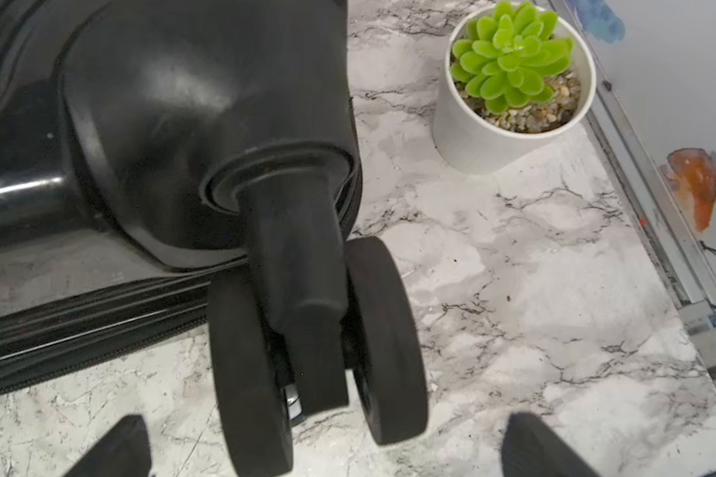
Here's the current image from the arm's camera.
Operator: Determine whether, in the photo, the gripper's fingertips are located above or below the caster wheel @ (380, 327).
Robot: below
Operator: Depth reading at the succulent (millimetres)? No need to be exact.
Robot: 246
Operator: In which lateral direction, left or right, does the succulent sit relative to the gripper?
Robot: right
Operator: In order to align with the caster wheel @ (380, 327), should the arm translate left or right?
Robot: right
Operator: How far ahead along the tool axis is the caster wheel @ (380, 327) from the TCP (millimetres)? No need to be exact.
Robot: 18
